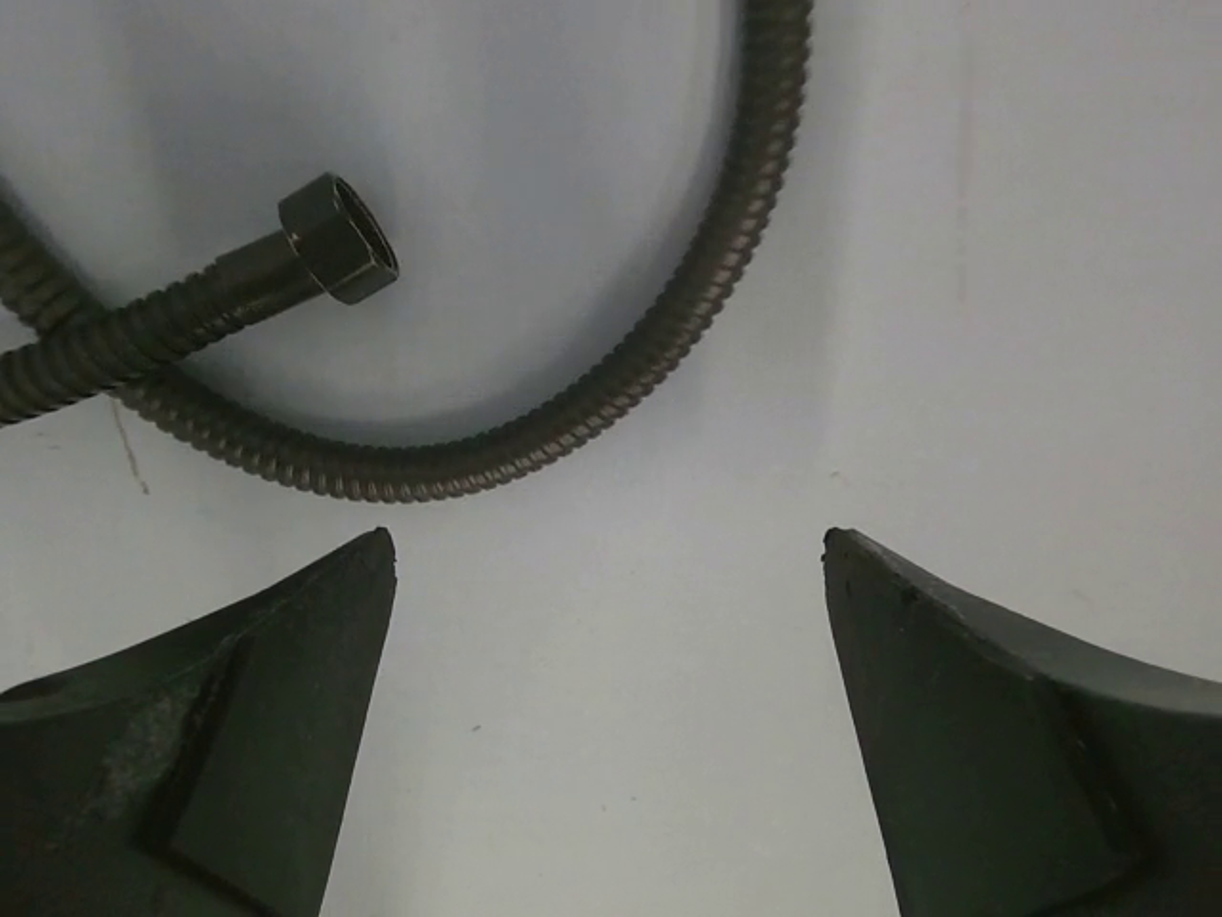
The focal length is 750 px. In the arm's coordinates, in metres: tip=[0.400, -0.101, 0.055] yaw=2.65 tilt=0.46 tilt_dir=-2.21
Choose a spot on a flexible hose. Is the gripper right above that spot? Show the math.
Flexible hose: at (41, 287)
Spot straight below the gripper: (596, 459)
Gap right in the picture ≈ -0.114 m
Gap up in the picture ≈ 0.049 m
Picture right, in the arm's axes = (cos(yaw), sin(yaw)) = (cos(2.65), sin(2.65)) = (-0.882, 0.472)
Picture up, in the arm's axes = (-sin(yaw), cos(yaw)) = (-0.472, -0.882)
Move = gap right · picture right + gap up · picture up = -0.114 · (-0.882, 0.472) + 0.049 · (-0.472, -0.882) = (0.077, -0.097) m
Target = tip + move = (0.400, -0.101) + (0.077, -0.097) = (0.477, -0.198) m
Distance to move = √(0.077² + (-0.097)²) = 0.124 m
Lined up (within 0.02 m)? 0.124 ≥ 0.02, so no
